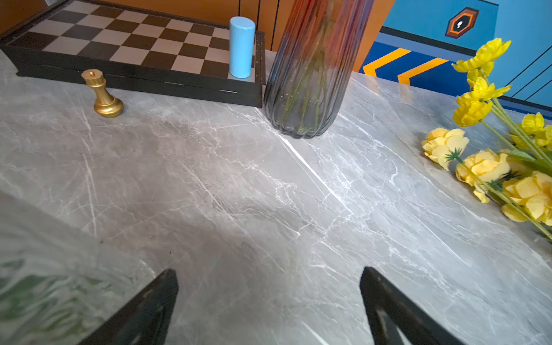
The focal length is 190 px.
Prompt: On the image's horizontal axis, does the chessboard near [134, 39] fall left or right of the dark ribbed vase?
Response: left

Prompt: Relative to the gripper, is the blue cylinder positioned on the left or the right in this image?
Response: left

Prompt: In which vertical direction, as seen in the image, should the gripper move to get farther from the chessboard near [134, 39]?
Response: down

